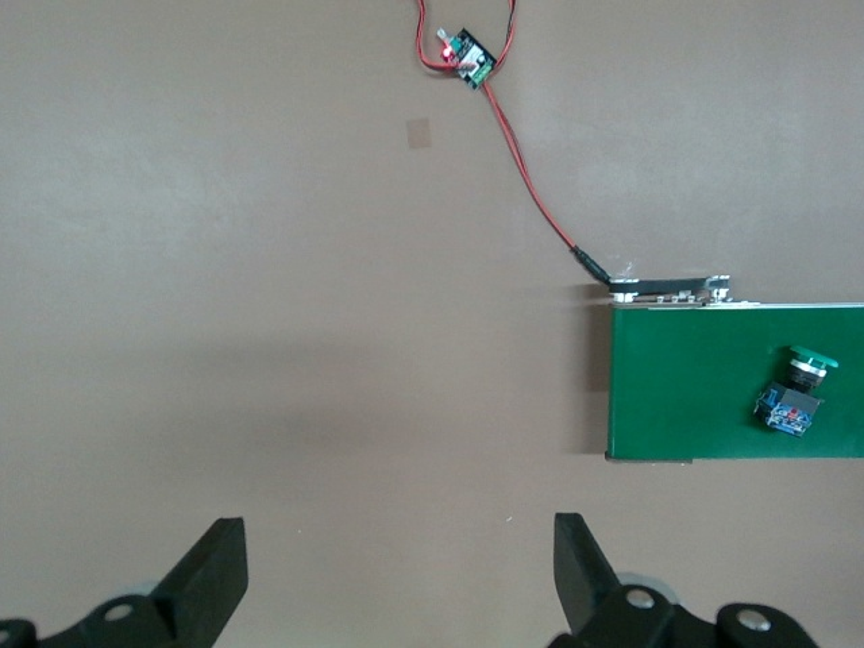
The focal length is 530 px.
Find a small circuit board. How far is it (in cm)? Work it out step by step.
Location: (475, 64)
Endpoints: (439, 30), (486, 76)
Apparent size = sqrt((486 - 439)^2 + (76 - 30)^2) = 66 px
True size: about 6.7 cm
Distance from the camera = focal length * true size / apparent size = 530 * 6.7 / 66 = 53.8 cm
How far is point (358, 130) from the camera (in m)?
0.543
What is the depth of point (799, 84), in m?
0.511
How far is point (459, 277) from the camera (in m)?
0.562
